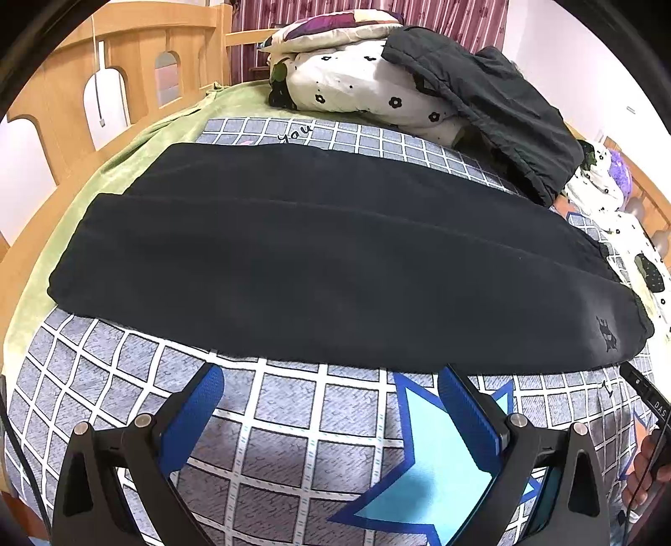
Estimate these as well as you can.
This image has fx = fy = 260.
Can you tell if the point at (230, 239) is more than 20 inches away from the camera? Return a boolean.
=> false
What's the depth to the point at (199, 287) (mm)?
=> 188 millimeters
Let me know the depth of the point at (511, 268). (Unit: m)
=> 0.230 meters
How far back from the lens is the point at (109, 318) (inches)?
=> 6.5 inches
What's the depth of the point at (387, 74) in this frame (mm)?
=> 381 millimeters
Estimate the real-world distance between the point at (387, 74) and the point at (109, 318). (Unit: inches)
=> 23.7 inches
